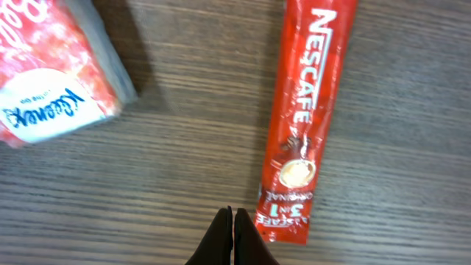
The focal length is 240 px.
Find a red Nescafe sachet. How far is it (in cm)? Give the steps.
Position in the image: (305, 110)
Endpoints: (271, 115), (329, 123)
Size in pixels = √((329 - 271)² + (123 - 115)²) = 59 px
True size ≈ 2.7 cm
Distance from the camera = focal length · true size / size in pixels = 240 · 2.7 / 59 = 11.0 cm
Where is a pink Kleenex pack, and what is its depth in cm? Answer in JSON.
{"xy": [51, 81], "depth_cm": 8.5}
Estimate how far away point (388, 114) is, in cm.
11.9
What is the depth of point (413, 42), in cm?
10.7
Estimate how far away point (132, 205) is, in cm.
13.7
